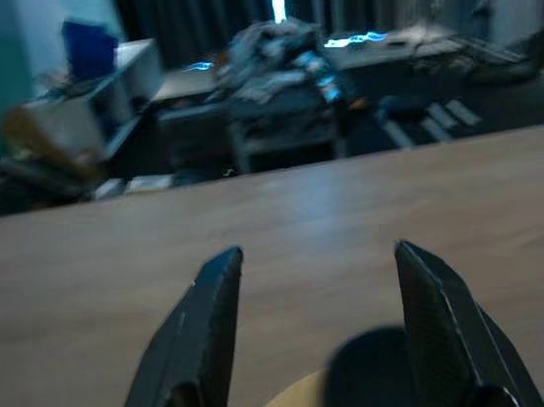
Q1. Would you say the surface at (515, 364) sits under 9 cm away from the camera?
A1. Yes

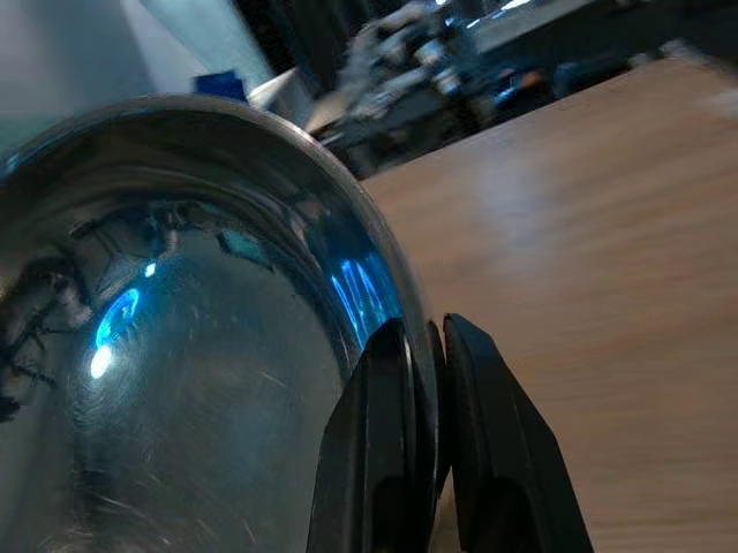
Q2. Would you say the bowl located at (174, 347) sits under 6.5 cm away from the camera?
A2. No

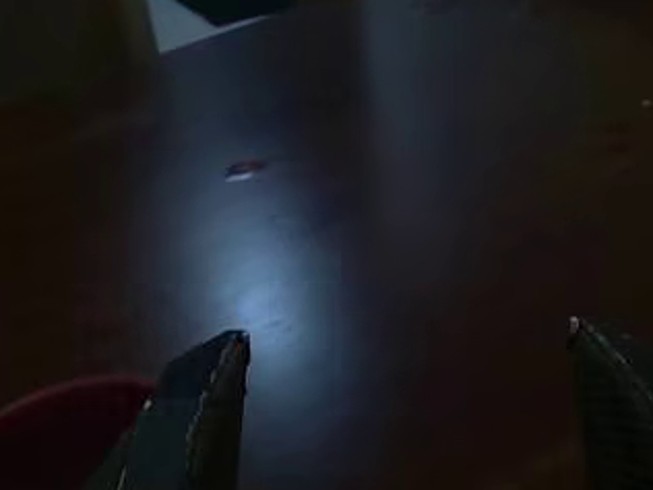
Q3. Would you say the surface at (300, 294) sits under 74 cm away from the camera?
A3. Yes

